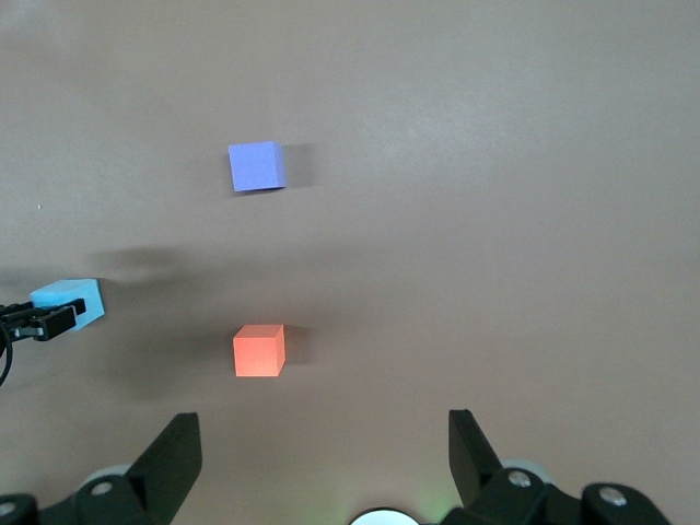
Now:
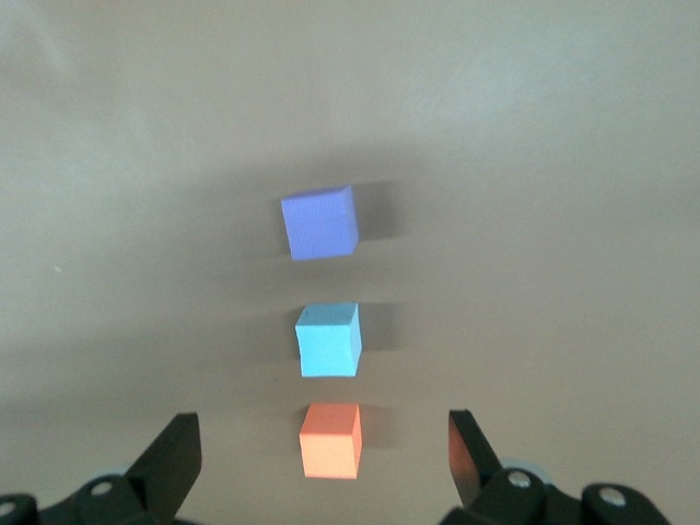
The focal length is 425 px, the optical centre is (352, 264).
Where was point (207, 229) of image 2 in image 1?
[170, 176]
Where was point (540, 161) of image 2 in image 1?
[413, 132]
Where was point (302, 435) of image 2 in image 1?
[235, 340]
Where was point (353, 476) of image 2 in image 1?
[276, 374]
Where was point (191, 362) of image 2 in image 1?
[147, 290]
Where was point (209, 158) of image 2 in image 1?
[176, 120]
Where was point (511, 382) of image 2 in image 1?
[400, 302]
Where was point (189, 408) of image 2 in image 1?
[141, 333]
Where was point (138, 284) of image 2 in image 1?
[108, 221]
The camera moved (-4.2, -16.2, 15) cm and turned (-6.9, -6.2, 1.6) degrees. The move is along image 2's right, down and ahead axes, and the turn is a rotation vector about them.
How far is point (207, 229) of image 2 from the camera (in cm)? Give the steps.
Match in image 1: (170, 176)
Lens distortion: small
Corrected for the turn = (170, 176) rotated by (6.9, 6.2, -1.6) degrees = (214, 130)
Disparity in y = 130 - 229 = -99 px
Pixels from centre = 130 - 264 = -134 px
Depth = (focal length * move down - pixels from centre * move ahead) / disparity = (425 * (-16.2) - (-134) * 15) / (-99) = (-6885 - (-2010)) / (-99) = -4875 / (-99) = 49.2 cm
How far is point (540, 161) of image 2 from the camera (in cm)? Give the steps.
Match in image 1: (413, 132)
Lens distortion: small
Corrected for the turn = (413, 132) rotated by (6.9, 6.2, -1.6) degrees = (460, 67)
Disparity in y = 67 - 161 = -94 px
Pixels from centre = 67 - 264 = -197 px
Depth = (focal length * move down - pixels from centre * move ahead) / disparity = (425 * (-16.2) - (-197) * 15) / (-94) = (-6885 - (-2955)) / (-94) = -3930 / (-94) = 41.8 cm
